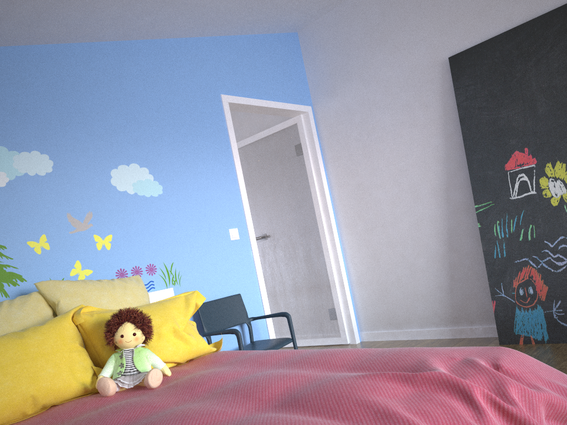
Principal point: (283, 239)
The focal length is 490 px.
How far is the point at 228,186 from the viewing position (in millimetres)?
3530

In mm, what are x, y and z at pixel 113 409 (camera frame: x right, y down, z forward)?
(-547, 546, 1577)

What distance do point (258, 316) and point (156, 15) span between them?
2062mm

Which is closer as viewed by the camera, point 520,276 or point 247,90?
point 520,276

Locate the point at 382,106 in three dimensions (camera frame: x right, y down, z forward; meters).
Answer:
(0.79, -1.06, 3.92)

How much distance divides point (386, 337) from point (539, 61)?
2322 mm

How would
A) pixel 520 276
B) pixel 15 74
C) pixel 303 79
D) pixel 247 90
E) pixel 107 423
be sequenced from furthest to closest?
pixel 303 79 > pixel 247 90 > pixel 520 276 > pixel 15 74 > pixel 107 423

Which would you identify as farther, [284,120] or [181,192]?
[284,120]

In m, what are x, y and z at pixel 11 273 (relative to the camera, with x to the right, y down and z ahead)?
(-1.35, 0.17, 2.43)

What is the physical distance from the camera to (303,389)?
1.40m

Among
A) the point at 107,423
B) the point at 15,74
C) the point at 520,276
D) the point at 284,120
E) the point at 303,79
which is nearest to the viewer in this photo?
the point at 107,423

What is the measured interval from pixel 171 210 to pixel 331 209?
1.63m

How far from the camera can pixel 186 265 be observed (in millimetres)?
3159

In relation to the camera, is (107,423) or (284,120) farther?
(284,120)

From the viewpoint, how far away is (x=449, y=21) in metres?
3.47

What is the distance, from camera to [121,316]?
1.94 meters

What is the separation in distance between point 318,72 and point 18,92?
2518 mm

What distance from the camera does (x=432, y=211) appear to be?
3721 millimetres

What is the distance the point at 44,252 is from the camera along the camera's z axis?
2556 mm

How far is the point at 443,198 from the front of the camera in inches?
144

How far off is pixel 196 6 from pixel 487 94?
1.98m

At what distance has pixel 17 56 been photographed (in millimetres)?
2631

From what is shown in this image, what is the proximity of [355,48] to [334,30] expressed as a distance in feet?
0.94
